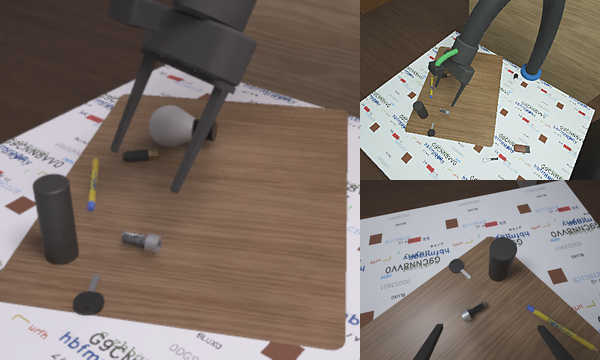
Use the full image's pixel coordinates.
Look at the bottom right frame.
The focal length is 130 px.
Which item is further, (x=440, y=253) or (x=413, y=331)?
(x=440, y=253)

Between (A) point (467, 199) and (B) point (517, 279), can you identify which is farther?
(A) point (467, 199)

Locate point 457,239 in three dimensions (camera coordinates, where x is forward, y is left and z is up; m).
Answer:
(0.260, 0.047, 0.062)

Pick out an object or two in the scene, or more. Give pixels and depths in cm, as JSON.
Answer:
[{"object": "pencil", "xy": [562, 328], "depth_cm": 18.2}, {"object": "key", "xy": [458, 267], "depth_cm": 23.2}, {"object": "bolt", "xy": [469, 313], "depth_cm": 18.9}, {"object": "cylinder", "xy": [501, 258], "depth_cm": 14.5}]

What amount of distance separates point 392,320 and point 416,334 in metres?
0.05

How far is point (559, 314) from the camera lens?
196 mm

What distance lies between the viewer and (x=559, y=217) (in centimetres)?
27.0

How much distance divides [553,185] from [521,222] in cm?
14.4

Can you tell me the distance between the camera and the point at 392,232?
0.904ft

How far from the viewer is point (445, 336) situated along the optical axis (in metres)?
0.19

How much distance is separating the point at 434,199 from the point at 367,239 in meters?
1.11

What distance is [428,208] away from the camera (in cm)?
29.9

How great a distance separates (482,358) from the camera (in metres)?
0.18

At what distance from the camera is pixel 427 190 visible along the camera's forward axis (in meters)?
1.24

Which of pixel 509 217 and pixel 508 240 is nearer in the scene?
pixel 508 240

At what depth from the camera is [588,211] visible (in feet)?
3.43

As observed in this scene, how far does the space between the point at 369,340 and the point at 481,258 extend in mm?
221

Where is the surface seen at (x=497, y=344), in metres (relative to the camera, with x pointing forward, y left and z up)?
(0.184, -0.025, -0.109)
